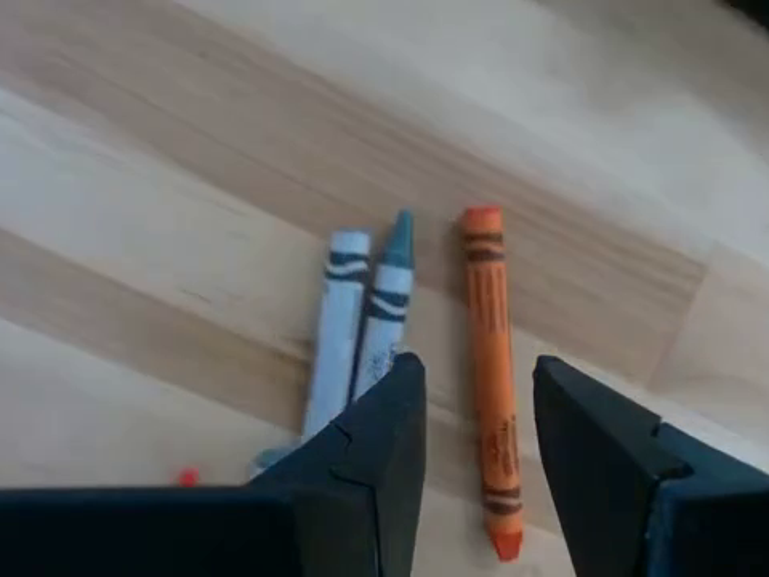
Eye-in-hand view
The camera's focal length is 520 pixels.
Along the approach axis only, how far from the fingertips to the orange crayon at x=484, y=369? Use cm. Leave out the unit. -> 1.4
